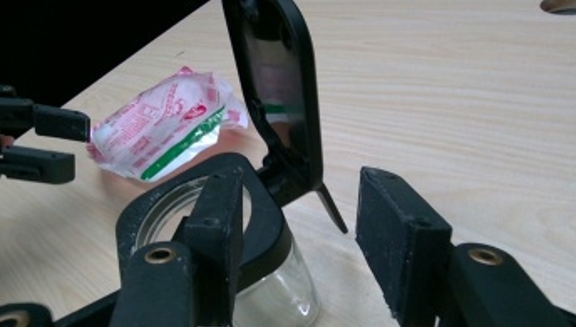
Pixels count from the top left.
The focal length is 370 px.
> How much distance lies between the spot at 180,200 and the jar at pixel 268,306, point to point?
roughly 3.1 inches
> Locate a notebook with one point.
not found
